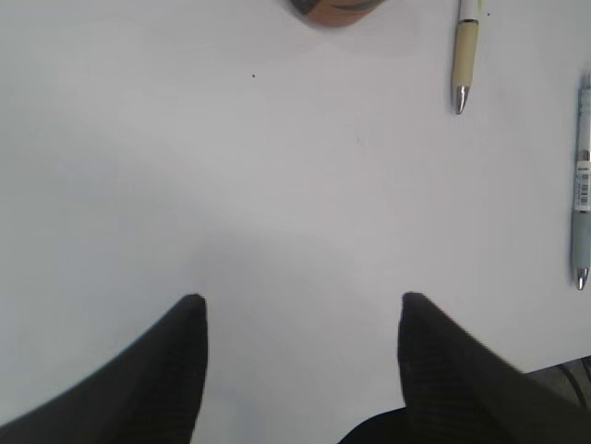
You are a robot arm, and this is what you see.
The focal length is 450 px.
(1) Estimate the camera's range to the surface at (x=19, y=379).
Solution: About 0.229 metres from the camera.
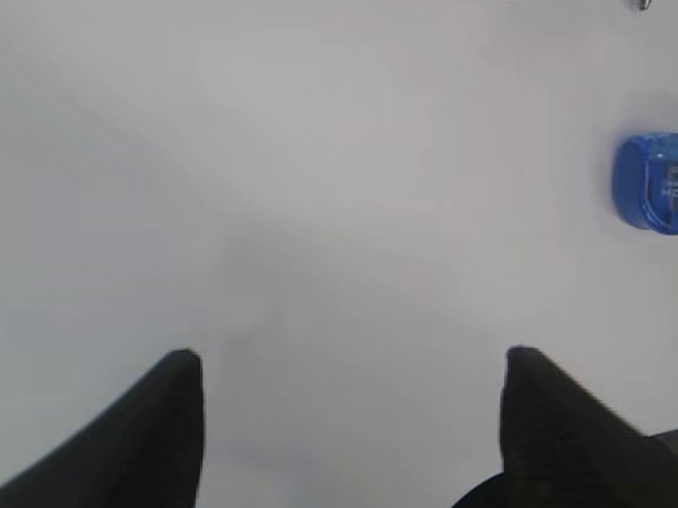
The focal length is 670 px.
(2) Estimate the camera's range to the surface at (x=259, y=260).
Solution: About 0.253 metres from the camera.
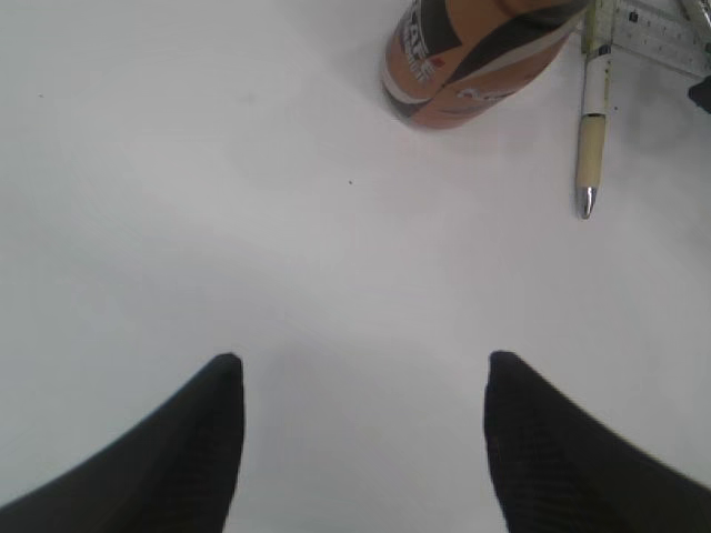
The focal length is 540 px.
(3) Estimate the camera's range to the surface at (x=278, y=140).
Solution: About 0.259 metres from the camera.
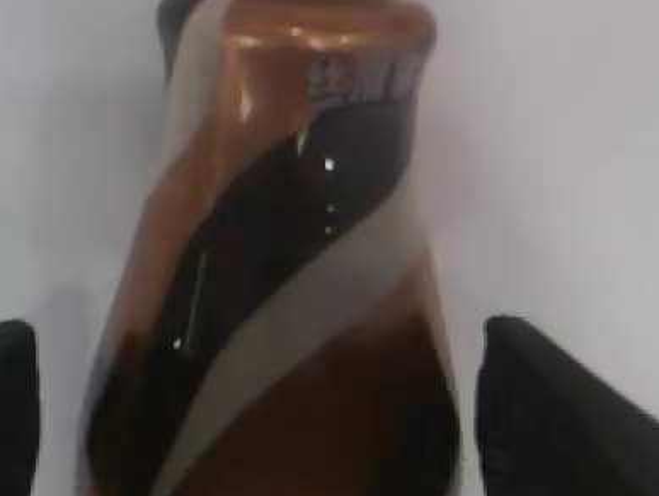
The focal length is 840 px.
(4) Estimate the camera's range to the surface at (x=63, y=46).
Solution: About 0.131 metres from the camera.
